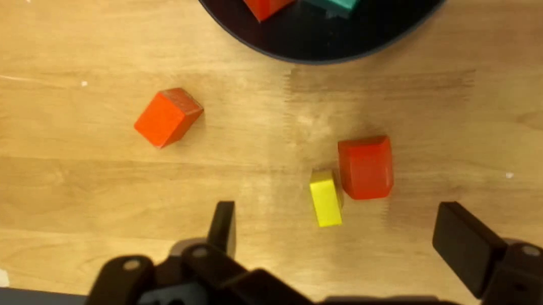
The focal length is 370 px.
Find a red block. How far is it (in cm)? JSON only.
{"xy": [364, 153], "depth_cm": 26.3}
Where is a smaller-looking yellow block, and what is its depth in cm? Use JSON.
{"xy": [321, 185], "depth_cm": 26.7}
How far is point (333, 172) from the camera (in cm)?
30.4
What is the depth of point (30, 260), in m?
0.390
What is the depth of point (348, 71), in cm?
27.9
